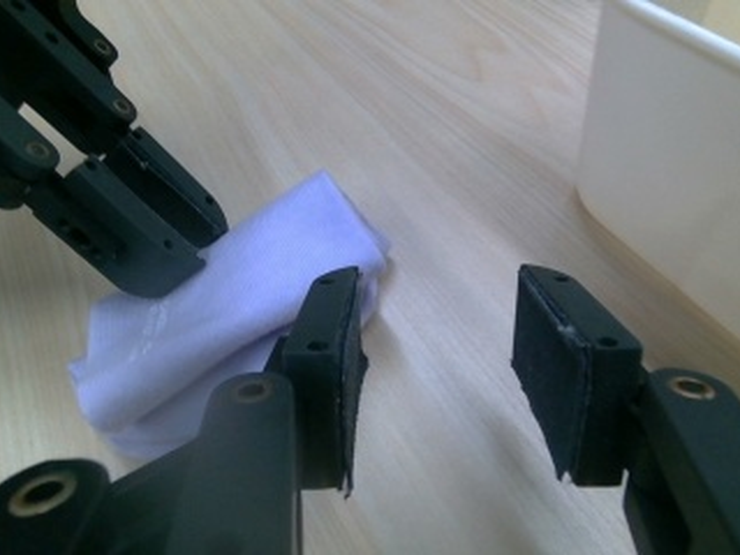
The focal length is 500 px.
Quick one: depth of pixel (405, 454)? A rough figure will do.
=> Pixel (405, 454) sits about 0.14 m away.
Measure pixel (334, 479) to pixel (174, 237), straight line. A rough figure will do.
=> Looks like 0.09 m.
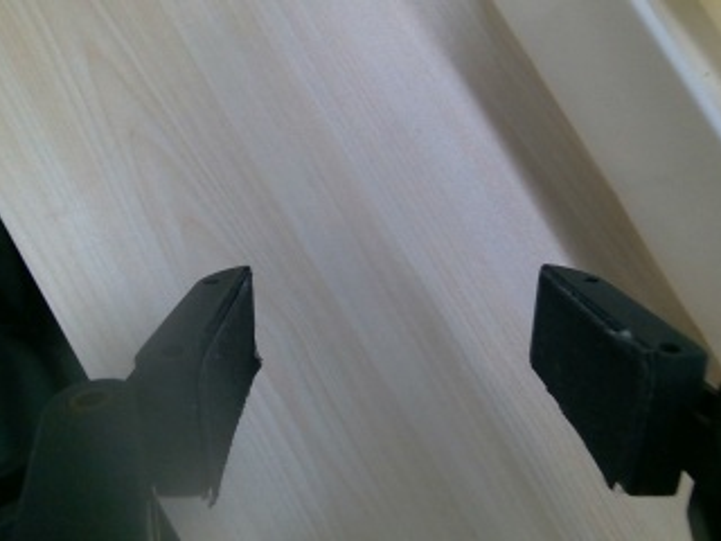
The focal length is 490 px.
Quick one: depth of pixel (77, 25)? A rough figure will do.
=> Pixel (77, 25) sits about 0.20 m away.
Measure pixel (559, 467) to pixel (377, 451), straight line. A rough figure will do.
=> Looks like 0.07 m.
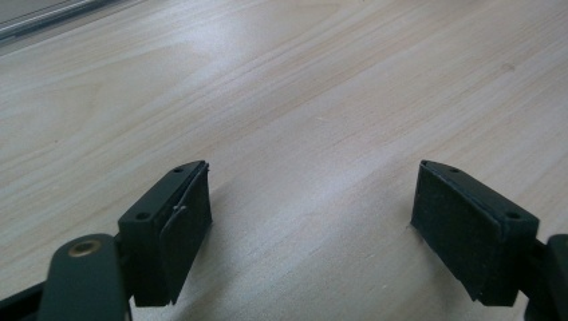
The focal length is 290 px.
Quick one: depth of pixel (178, 121)? A rough figure will do.
=> Pixel (178, 121) sits about 0.13 m away.
Measure pixel (213, 178) to pixel (261, 161), straight line. A rough figure will do.
=> Looks like 0.02 m.
